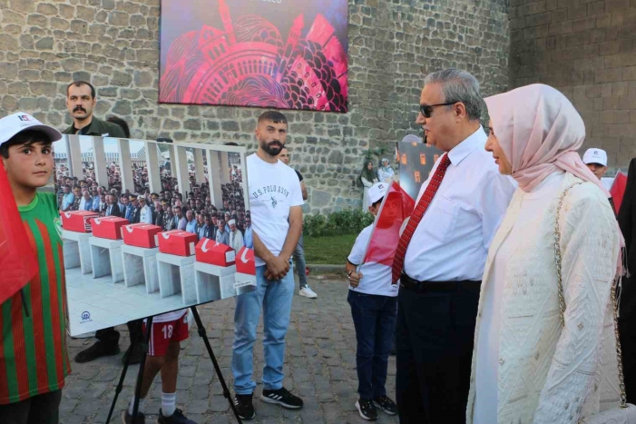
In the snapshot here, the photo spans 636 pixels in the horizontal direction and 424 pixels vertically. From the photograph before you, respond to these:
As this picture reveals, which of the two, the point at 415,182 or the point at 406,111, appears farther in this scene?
the point at 406,111

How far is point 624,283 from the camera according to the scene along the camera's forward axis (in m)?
3.89

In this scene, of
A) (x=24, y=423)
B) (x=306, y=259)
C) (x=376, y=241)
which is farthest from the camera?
(x=306, y=259)

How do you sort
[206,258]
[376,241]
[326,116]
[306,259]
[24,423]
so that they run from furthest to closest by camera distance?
[326,116], [306,259], [376,241], [206,258], [24,423]

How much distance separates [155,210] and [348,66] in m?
12.2

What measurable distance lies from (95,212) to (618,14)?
16.9 metres

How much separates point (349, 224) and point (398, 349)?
1109 cm

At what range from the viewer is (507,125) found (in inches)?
82.7

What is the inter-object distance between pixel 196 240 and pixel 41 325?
0.79 metres

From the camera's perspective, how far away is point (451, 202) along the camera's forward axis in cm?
270

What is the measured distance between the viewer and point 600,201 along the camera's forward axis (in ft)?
6.25

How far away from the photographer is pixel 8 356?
230 cm

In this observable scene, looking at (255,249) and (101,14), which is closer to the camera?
(255,249)

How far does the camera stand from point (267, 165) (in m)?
4.09

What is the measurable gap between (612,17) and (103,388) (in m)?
16.5

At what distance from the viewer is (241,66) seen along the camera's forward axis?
1266 centimetres

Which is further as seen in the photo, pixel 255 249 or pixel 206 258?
pixel 255 249

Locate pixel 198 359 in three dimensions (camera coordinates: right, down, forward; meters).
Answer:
(-1.09, 1.33, 4.97)

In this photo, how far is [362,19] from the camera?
1433cm

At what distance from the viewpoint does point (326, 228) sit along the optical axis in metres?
13.5

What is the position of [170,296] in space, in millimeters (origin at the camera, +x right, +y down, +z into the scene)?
(-735, 419, 2726)

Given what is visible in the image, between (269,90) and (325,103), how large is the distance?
1566mm

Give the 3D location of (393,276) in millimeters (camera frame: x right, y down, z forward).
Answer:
(406, 347, 2963)
